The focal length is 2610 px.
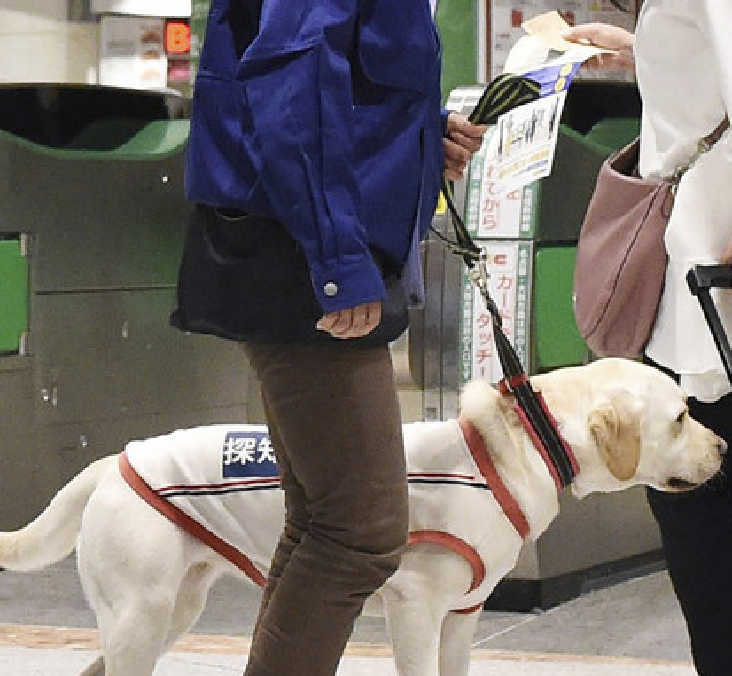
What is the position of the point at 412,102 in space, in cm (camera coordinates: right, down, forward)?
(6, -31, 339)

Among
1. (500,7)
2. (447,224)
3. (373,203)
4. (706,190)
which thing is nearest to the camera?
(373,203)

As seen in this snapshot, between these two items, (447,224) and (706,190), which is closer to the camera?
(706,190)

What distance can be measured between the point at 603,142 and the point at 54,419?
5.98 feet

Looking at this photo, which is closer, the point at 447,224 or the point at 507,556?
the point at 507,556

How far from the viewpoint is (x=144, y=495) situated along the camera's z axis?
3.79 meters

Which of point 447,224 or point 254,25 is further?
point 447,224

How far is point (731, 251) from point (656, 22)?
0.40 meters

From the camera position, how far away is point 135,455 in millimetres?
3811

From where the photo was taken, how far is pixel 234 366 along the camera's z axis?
27.5 ft

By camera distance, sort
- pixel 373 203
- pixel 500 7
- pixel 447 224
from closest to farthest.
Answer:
pixel 373 203 → pixel 447 224 → pixel 500 7

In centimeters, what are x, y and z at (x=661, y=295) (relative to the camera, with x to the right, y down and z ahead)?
(49, -7, 431)

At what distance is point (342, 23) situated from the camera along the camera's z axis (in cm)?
328

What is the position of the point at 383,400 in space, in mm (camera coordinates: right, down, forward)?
(23, 81, 3426)

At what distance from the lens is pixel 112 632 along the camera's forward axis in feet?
12.5

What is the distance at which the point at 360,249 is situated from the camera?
10.6 ft

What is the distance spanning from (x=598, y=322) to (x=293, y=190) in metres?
1.26

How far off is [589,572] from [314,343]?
3522 millimetres

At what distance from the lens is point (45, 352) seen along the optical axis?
762 centimetres

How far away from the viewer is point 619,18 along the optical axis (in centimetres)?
1278

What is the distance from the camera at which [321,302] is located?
10.6 feet

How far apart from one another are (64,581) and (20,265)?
905 millimetres

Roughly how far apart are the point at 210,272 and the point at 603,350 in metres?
1.21
